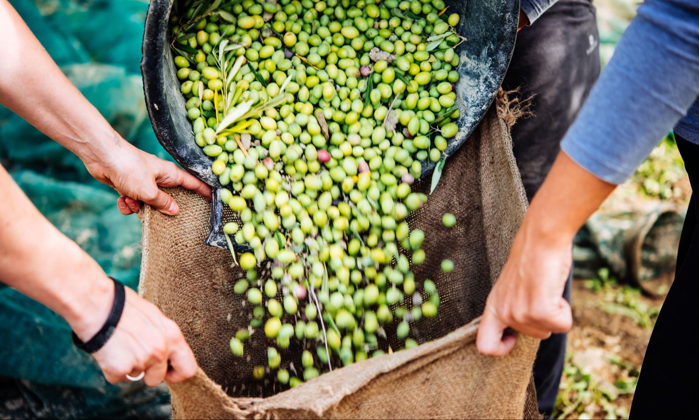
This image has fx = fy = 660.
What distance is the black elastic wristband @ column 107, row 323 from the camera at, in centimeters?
60.0 centimeters
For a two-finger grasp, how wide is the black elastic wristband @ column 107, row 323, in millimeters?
11 millimeters
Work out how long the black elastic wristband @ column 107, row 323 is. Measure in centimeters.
6.6 centimeters
